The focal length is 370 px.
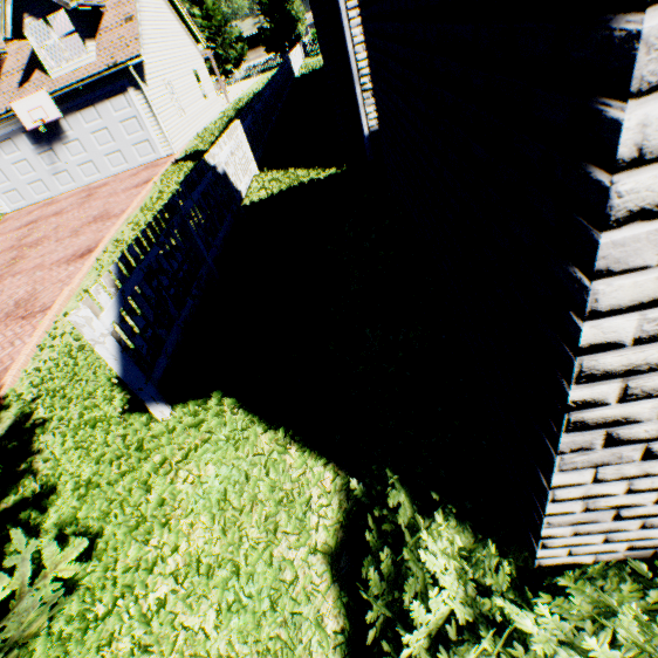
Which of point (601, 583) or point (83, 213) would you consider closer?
point (601, 583)

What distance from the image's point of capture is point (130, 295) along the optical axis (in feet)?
12.6

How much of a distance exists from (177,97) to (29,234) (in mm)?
9750

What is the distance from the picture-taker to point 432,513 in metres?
2.28

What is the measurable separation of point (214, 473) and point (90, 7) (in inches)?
751

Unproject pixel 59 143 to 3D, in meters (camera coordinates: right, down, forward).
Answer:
(-12.06, -8.20, 16.51)

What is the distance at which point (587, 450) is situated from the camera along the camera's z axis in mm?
1263

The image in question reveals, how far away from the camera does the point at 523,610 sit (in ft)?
5.89

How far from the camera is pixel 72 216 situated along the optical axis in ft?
44.9

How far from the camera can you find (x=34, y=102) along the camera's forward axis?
15.1 metres

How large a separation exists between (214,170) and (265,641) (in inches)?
277

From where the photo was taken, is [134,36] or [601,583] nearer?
[601,583]

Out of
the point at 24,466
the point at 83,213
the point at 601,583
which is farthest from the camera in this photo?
the point at 83,213

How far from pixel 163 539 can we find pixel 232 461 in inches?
32.3

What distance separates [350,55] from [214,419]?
665cm

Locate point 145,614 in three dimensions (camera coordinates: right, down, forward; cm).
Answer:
(-144, 223, 276)

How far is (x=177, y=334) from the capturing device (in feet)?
14.6

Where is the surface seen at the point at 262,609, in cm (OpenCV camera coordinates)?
(-48, 202, 258)

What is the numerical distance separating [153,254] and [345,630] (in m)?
4.10

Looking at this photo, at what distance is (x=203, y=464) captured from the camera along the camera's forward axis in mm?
3435

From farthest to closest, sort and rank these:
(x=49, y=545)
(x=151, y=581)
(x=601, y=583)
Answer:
(x=151, y=581) > (x=49, y=545) > (x=601, y=583)

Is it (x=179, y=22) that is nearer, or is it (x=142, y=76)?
(x=142, y=76)

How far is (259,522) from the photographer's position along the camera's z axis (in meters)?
2.87
